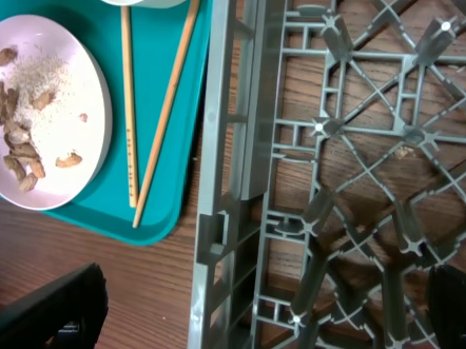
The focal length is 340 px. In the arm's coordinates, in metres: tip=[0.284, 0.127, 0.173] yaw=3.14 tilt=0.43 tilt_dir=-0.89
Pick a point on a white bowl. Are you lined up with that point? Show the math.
White bowl: at (30, 33)
Going straight down, the gripper lands at: (322, 198)
Error right in the image: about -0.297 m
Error up in the image: about 0.135 m
Image right, in the arm's axes = (cos(yaw), sin(yaw)) = (cos(3.14), sin(3.14)) = (-1.000, 0.002)
Image up, in the arm's axes = (-sin(yaw), cos(yaw)) = (-0.002, -1.000)
Move = error right * image right + error up * image up = -0.297 * (-1.000, 0.002) + 0.135 * (-0.002, -1.000) = (0.297, -0.136) m
Goal = tip + move = (0.284, 0.127) + (0.297, -0.136) = (0.581, -0.009) m
Length of the move = sqrt(0.297^2 + (-0.136)^2) = 0.327 m
Lined up (within 0.02 m)? 0.327 >= 0.02, so no
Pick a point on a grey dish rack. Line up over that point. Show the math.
Grey dish rack: at (233, 296)
Going straight down, the gripper lands at: (322, 198)
Error right in the image: about -0.064 m
Error up in the image: about -0.077 m
Image right, in the arm's axes = (cos(yaw), sin(yaw)) = (cos(3.14), sin(3.14)) = (-1.000, 0.002)
Image up, in the arm's axes = (-sin(yaw), cos(yaw)) = (-0.002, -1.000)
Move = error right * image right + error up * image up = -0.064 * (-1.000, 0.002) + (-0.077) * (-0.002, -1.000) = (0.064, 0.077) m
Goal = tip + move = (0.284, 0.127) + (0.064, 0.077) = (0.348, 0.204) m
Length of the move = sqrt(0.064^2 + 0.077^2) = 0.100 m
Lined up before the move (within 0.02 m)? 0.100 >= 0.02, so no
